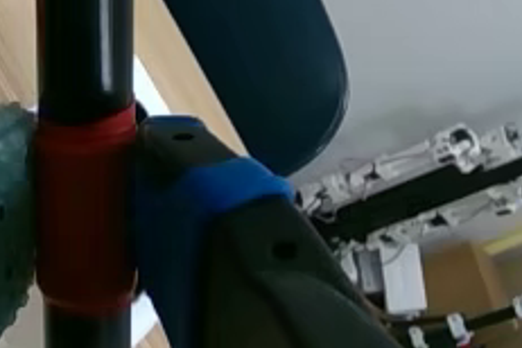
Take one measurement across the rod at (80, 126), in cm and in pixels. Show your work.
Physical span ≈ 1.3 cm
Endpoints: (37, 126), (134, 126)
Span in the image = 134 - 37 = 97 px
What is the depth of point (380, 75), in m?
1.846
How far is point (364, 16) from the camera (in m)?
1.713
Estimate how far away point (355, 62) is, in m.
1.817
